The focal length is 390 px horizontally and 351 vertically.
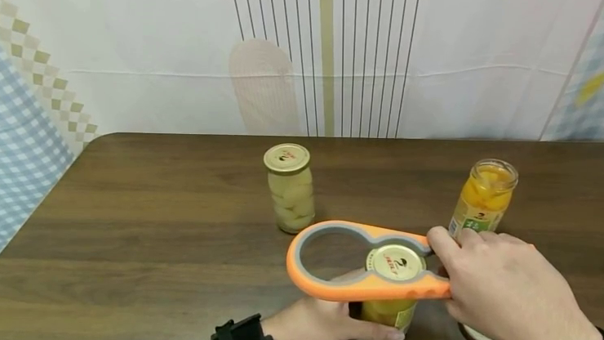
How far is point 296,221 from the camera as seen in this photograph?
53.7cm

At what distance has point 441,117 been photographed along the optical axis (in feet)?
2.206

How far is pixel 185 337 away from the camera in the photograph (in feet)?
1.471

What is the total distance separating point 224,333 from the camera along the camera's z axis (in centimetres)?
37.5

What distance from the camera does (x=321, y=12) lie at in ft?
1.728

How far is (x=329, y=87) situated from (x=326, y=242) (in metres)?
0.272

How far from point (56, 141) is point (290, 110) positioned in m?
0.373

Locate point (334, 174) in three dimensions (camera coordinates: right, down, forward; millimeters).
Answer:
(55, 9, 646)

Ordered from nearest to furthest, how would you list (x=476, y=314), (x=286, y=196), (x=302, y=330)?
(x=476, y=314) → (x=302, y=330) → (x=286, y=196)

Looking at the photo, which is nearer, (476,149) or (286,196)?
(286,196)

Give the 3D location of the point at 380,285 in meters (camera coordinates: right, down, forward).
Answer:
(0.066, 0.107, 0.322)

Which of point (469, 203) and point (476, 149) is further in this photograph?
point (476, 149)

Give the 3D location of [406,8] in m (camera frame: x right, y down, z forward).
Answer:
(0.141, -0.240, 0.516)

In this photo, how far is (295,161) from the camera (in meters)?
0.463

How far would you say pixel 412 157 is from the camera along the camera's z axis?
2.173 feet

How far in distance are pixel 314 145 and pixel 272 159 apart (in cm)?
24.9

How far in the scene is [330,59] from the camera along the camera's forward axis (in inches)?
22.91

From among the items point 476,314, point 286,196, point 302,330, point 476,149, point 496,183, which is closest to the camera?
point 476,314

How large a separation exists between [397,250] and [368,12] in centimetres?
36.0

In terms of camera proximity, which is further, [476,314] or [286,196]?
[286,196]

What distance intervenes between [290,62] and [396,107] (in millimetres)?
194

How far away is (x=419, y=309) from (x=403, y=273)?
16.1 cm

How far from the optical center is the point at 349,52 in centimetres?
57.1
